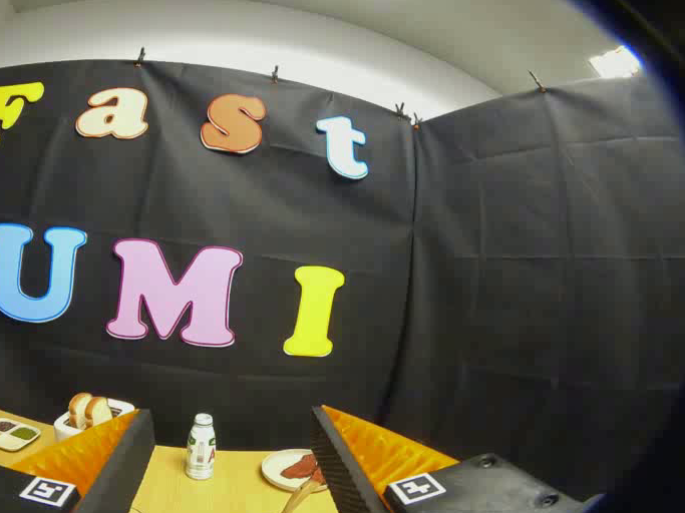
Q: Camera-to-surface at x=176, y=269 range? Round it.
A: Depth: 0.80 m.
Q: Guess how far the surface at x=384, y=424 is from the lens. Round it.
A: Roughly 1.06 m.
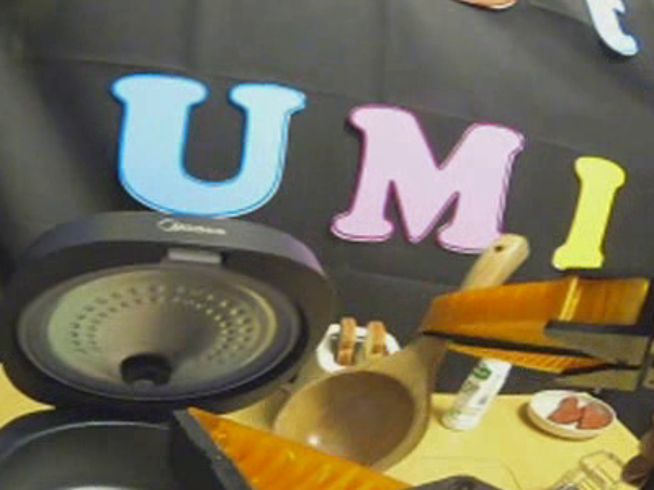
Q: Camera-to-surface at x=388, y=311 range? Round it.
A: Depth: 0.99 m.
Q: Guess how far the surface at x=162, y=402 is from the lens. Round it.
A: Roughly 0.42 m.
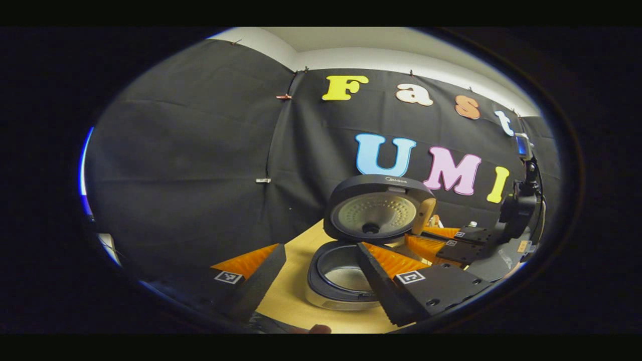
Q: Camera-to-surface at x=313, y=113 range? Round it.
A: Depth: 0.89 m.
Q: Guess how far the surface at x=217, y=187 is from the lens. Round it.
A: Roughly 0.72 m.
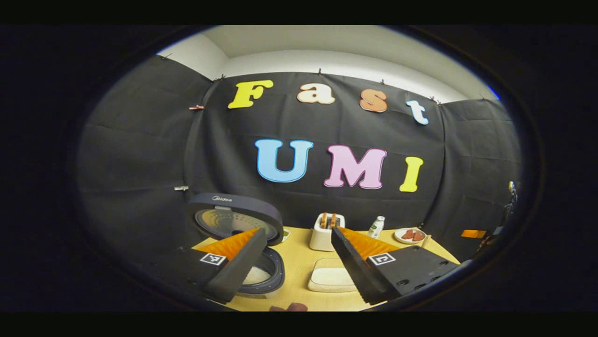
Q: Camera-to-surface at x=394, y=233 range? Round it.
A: Depth: 0.65 m.
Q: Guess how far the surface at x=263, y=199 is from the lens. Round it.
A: Roughly 0.86 m.
